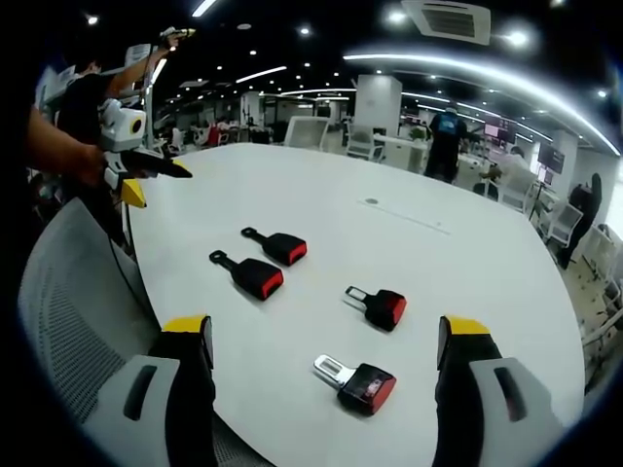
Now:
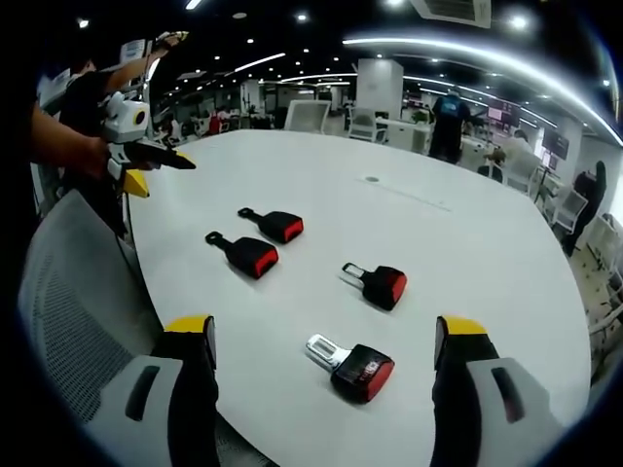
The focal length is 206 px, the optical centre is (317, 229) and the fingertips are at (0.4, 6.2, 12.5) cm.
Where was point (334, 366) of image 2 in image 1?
[340, 383]
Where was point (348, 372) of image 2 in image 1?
[354, 388]
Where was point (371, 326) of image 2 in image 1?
[373, 346]
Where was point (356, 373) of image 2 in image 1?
[362, 389]
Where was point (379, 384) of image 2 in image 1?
[382, 399]
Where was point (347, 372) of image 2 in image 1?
[354, 389]
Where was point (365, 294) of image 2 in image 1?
[367, 316]
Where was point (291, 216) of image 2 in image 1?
[295, 239]
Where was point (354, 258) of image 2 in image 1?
[356, 281]
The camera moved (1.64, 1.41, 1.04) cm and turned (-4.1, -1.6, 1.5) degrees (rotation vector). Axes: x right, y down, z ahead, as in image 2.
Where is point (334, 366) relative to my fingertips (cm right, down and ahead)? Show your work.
Same point in image 1: (340, 383)
Lens distortion: too large to triangulate
Estimated depth ≈ 17.0 cm
Right of the camera ≈ 1.7 cm
Down from the camera ≈ 13.6 cm
Offset = (right, down, depth) − fingertips = (1.7, 13.6, 17.0) − (0.4, 6.2, 12.5) = (1.3, 7.4, 4.5) cm
Would closing now pinch that exact spot? no
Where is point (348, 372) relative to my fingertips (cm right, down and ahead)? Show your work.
Same point in image 1: (354, 388)
Lens distortion: too large to triangulate
Estimated depth ≈ 15.1 cm
Right of the camera ≈ 2.7 cm
Down from the camera ≈ 12.9 cm
Offset = (right, down, depth) − fingertips = (2.7, 12.9, 15.1) − (0.4, 6.2, 12.5) = (2.3, 6.7, 2.6) cm
Would closing now pinch that exact spot? no
